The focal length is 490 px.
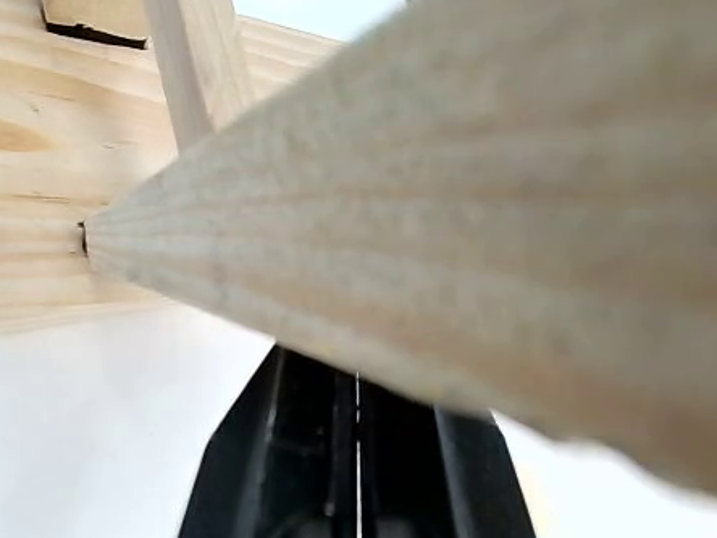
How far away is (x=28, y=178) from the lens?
18.1cm

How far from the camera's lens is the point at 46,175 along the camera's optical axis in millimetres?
183

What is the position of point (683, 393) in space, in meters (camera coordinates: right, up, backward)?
(0.028, -0.011, -0.042)

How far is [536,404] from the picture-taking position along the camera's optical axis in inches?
1.90

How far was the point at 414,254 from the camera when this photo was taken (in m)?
0.054

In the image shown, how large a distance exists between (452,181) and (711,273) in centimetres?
2.3

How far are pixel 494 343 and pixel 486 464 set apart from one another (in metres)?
0.020

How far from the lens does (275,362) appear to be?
0.069 meters

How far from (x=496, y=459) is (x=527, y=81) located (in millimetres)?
44

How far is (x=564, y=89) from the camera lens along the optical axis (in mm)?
42

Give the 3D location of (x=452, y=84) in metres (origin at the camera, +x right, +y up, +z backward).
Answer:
(0.009, 0.018, -0.049)

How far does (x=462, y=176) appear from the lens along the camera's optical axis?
0.049 metres

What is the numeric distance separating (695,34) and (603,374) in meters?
0.028

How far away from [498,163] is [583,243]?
11 mm

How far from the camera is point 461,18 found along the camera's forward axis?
0.049m

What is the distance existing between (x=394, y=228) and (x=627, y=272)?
0.024 metres

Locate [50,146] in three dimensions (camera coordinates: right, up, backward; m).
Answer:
(-0.118, 0.047, -0.187)

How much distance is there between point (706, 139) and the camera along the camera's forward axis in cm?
3.9
